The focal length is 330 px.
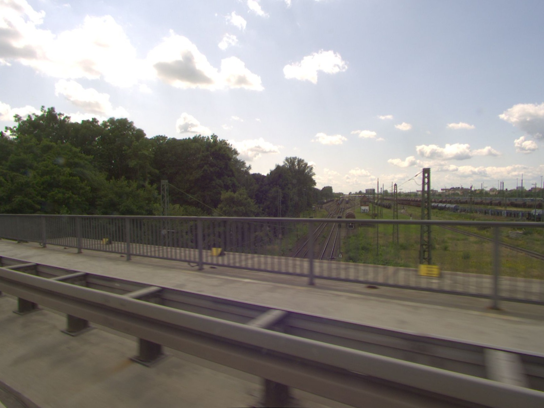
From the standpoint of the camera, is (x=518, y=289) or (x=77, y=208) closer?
(x=518, y=289)

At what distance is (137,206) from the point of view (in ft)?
146

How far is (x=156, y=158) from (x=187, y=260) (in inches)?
2622

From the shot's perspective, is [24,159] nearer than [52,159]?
Yes

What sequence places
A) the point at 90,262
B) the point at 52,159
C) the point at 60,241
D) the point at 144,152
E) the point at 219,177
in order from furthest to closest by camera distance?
the point at 219,177 > the point at 144,152 > the point at 52,159 > the point at 60,241 > the point at 90,262

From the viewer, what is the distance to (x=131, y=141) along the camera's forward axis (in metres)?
58.6

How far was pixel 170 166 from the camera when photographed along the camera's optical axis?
68397 millimetres

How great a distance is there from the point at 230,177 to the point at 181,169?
1026 centimetres

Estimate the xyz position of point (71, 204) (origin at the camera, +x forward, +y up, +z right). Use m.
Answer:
(35.72, -0.05, -21.66)

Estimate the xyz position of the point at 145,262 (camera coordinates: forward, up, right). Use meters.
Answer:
(7.38, -1.26, -2.84)

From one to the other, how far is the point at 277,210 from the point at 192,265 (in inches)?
2801

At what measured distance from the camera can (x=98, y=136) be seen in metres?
66.0

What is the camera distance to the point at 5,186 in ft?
106

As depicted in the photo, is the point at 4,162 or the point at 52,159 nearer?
the point at 4,162

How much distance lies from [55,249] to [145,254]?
12.1 ft

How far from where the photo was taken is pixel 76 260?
7796 mm

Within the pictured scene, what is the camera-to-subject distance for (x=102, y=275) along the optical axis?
20.5 ft

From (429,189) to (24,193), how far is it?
119ft

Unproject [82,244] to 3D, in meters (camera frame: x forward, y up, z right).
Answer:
(8.93, -1.05, -5.13)

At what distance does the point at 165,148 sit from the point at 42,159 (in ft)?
96.4

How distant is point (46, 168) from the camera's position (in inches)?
1400

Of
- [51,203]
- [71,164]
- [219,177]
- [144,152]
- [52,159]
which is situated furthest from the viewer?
[219,177]

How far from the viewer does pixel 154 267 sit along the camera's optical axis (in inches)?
268
